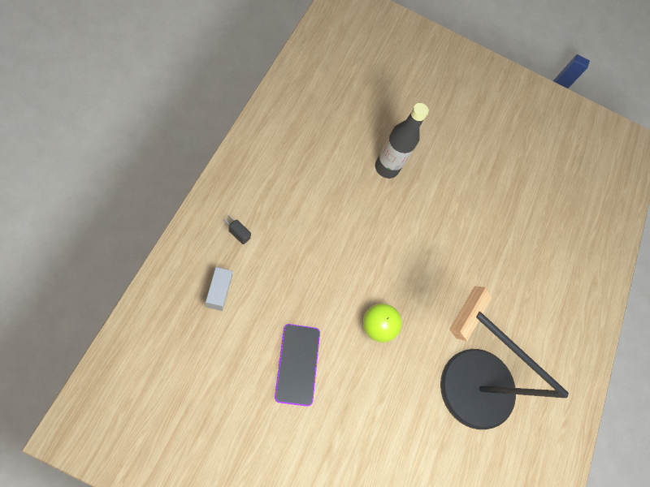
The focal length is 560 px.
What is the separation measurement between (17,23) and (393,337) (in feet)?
5.87

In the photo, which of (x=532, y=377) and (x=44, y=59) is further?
(x=44, y=59)

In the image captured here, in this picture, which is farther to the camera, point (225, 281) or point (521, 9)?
point (521, 9)

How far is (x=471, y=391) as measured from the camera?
3.652ft

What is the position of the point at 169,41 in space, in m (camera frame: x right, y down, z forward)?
(-0.576, -0.747, 2.054)

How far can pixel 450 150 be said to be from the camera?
1337 millimetres

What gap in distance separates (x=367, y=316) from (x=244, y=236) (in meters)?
0.29

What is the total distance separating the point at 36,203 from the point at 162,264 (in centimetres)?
87.9

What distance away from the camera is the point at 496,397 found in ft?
3.67

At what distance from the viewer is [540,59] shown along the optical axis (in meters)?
2.36

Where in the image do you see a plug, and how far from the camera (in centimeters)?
(238, 230), 113.0 centimeters

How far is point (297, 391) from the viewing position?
1061 mm

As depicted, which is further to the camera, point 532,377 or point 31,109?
point 31,109

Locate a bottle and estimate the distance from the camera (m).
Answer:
(400, 143), 1.146 m

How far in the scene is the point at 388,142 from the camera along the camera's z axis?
3.872 feet

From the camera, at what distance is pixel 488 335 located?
3.880 ft

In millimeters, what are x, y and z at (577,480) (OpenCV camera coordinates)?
(503, 472, 1106)

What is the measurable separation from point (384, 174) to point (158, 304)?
1.859 ft

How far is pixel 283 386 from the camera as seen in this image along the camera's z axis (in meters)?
1.06

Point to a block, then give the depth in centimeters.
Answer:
(218,289), 107.3 centimeters

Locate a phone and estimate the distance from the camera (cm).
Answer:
(297,365), 107.9 cm
